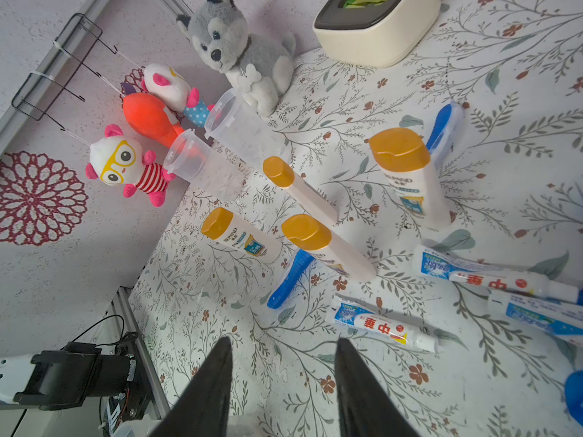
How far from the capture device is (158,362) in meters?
0.450

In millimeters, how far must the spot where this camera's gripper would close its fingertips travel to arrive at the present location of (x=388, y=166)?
145

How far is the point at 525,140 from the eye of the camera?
0.768 ft

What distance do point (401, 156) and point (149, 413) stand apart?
52.4cm

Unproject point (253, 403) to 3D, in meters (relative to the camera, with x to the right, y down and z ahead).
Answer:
(-0.047, 0.209, 0.299)

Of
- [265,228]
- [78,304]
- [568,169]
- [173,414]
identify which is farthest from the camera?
[78,304]

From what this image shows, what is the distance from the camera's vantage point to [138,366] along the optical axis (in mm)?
466

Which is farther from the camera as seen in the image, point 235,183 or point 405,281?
point 235,183

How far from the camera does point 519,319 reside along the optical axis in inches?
7.24

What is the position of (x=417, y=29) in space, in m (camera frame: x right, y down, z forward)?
(0.178, -0.249, 0.345)

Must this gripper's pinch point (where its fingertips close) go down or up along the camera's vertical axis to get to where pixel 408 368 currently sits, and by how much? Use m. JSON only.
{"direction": "down", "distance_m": 0.074}

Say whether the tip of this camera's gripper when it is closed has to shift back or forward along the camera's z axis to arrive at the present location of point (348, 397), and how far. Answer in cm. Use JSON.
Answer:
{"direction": "back", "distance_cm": 1.7}

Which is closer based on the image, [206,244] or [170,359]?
[170,359]

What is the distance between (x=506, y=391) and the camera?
0.595 ft

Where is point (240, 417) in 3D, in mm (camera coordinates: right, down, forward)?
(-63, 228, 302)

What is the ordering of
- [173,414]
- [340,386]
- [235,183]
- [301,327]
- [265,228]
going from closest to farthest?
[173,414], [340,386], [301,327], [265,228], [235,183]

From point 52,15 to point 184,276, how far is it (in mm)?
623

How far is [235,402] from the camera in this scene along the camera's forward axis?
1.035 ft

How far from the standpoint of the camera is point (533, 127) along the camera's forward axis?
0.767 feet

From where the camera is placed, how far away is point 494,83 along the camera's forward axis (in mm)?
273

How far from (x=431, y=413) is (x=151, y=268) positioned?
648 millimetres

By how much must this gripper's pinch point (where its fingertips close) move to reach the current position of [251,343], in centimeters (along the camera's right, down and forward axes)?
(-5.2, 11.1, 24.0)

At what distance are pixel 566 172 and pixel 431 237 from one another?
0.109 meters

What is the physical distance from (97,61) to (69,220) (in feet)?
1.240

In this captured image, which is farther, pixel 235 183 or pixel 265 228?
pixel 235 183

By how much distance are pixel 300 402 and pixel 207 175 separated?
36.8 centimetres

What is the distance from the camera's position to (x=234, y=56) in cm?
46.8
